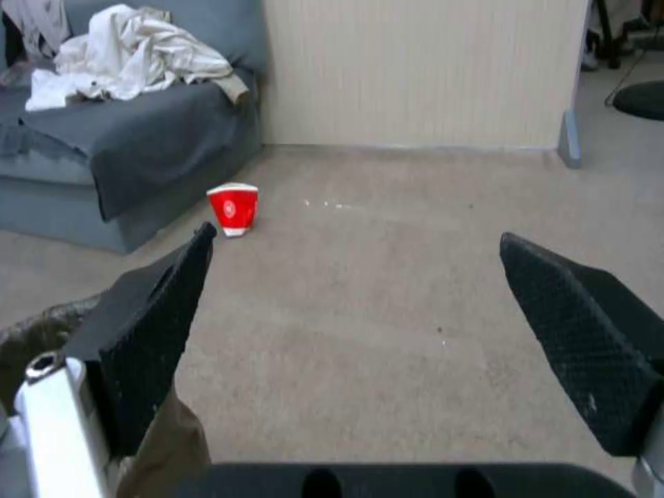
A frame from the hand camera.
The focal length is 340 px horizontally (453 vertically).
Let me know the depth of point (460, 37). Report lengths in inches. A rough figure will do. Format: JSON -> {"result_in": 45}
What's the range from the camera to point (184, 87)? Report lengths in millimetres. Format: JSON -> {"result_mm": 1140}
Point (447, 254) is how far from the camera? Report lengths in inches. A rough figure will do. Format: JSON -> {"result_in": 32}
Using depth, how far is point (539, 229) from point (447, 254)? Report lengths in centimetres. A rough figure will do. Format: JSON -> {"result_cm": 25}
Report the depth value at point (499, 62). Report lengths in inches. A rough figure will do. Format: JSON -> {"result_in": 45}
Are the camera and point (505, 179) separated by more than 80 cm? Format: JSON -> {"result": true}
